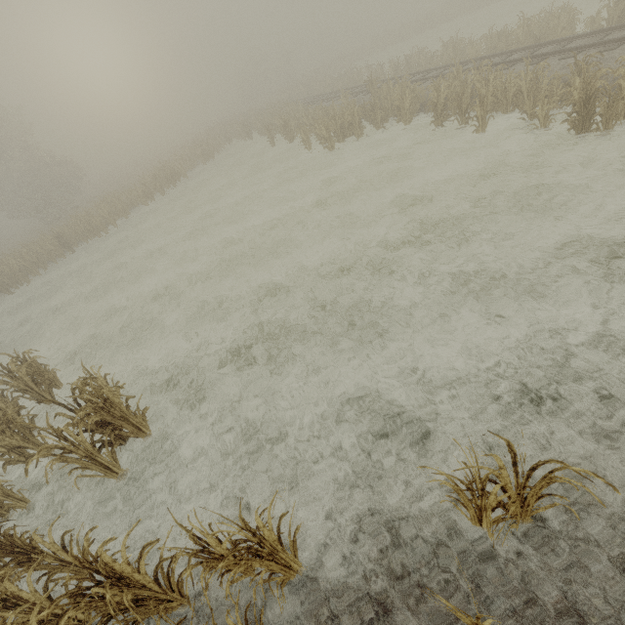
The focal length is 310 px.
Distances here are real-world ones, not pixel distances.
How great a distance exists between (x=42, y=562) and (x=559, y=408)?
27.3 feet

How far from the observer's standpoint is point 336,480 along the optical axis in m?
4.52

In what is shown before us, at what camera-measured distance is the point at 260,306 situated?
28.8 ft

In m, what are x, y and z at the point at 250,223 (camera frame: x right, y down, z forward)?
(-2.78, -4.00, 13.98)

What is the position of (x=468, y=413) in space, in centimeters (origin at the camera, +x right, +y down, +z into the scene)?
(226, 147, 454)

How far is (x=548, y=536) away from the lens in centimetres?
329

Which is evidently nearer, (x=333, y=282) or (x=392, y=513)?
(x=392, y=513)

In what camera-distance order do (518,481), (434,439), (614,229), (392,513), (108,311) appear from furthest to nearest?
(108,311) > (614,229) > (434,439) > (392,513) > (518,481)

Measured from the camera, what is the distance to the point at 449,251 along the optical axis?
295 inches

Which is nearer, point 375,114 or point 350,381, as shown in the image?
point 350,381

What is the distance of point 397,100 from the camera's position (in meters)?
15.6

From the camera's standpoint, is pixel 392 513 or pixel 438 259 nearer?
pixel 392 513

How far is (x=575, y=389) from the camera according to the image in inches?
168

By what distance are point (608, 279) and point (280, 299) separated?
22.3 ft

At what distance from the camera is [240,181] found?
20.2 metres

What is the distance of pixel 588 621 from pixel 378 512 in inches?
80.5

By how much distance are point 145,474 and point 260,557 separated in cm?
370

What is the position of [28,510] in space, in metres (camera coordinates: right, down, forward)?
(-5.71, 3.98, 6.29)

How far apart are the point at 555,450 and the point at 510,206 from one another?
6.34 meters

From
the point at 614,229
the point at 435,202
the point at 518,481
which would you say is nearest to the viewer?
the point at 518,481

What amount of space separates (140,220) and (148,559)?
23.0 m

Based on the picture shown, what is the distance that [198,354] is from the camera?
8.15m
